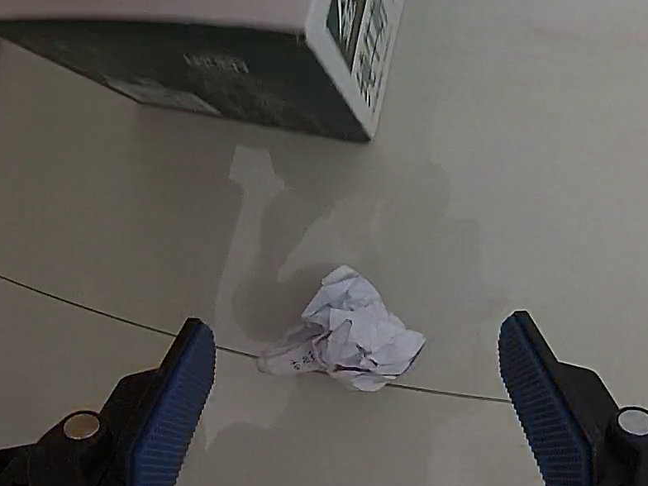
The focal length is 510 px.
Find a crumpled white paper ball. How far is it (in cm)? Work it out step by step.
Location: (354, 332)
Edges: (301, 314), (384, 386)
Span in the image = √((384 − 301)² + (386 − 314)²) = 110 px
True span ≈ 5.3 cm
Depth = focal length × true span ÷ span in the image = 510 × 5.3 ÷ 110 = 24.6 cm
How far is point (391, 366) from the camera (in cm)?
23.2
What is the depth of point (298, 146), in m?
0.253
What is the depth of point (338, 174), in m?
0.248
